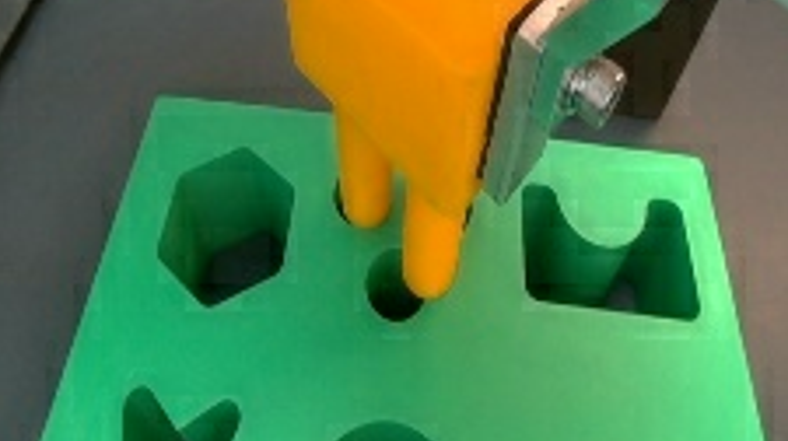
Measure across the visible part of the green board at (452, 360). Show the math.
True size ≈ 23.0 cm
Opposite edges: (71, 360), (744, 360)
Apparent size = 744 − 71 = 673 px
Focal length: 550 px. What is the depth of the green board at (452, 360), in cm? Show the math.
Distance from the camera = focal length × true size ÷ apparent size = 550 × 23.0 ÷ 673 = 18.8 cm
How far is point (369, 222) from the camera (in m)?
0.202
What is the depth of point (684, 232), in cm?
20.8
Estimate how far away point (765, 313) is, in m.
0.246
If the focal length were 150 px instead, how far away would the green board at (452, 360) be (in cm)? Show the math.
Distance from the camera = focal length × true size ÷ apparent size = 150 × 23.0 ÷ 673 = 5.1 cm
